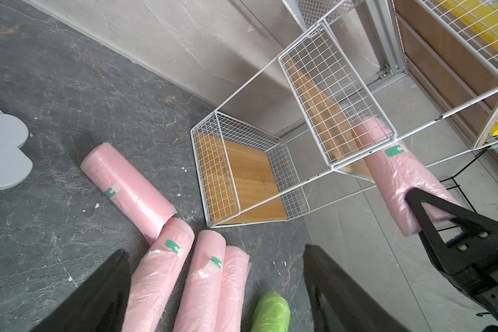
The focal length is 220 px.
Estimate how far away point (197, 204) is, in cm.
41.4
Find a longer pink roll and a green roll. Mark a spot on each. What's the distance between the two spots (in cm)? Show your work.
Longer pink roll: at (398, 172), depth: about 26.2 cm
Green roll: at (270, 319), depth: about 35.4 cm
Difference across the image: about 26.8 cm
Depth difference = 35.4 - 26.2 = 9.2 cm
Straight-line distance = sqrt(difference across the image^2 + depth difference^2) = sqrt(26.8^2 + 9.2^2) = 28.3 cm
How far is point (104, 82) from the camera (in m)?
0.390
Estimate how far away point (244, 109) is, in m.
0.707
